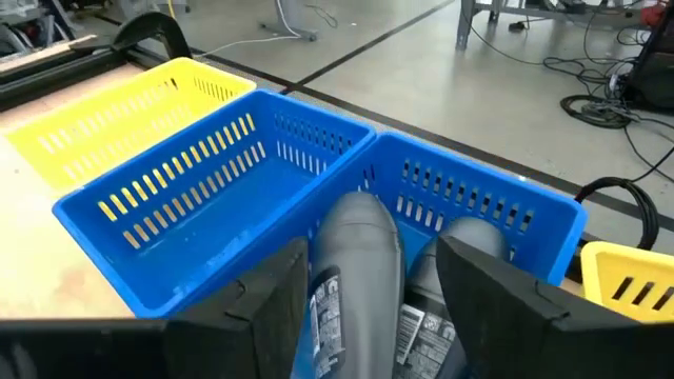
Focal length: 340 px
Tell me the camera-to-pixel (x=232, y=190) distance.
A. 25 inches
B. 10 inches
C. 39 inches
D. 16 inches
B
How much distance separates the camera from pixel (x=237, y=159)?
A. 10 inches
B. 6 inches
A
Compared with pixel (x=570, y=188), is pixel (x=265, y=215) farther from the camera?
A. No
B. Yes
A
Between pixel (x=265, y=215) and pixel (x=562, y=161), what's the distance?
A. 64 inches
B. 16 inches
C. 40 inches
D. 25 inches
A
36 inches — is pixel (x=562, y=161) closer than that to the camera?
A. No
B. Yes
A
